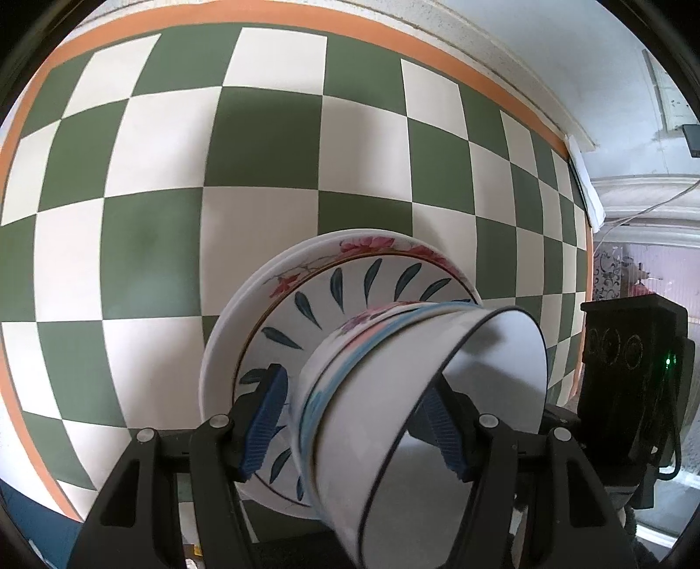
Question: Depth of the spot at x=322, y=206 from the viewer? Answer in cm.
Answer: 15.9

Question: Is the spot at x=320, y=317 more remote from the camera than the spot at x=381, y=204?
Answer: No.

Question: Compare the depth of the spot at x=307, y=193 and the spot at x=238, y=300. Which is farther?
Answer: spot at x=307, y=193

Question: Tell me if the spot at x=224, y=369 is beyond 20 centimetres from the camera.
Answer: No.

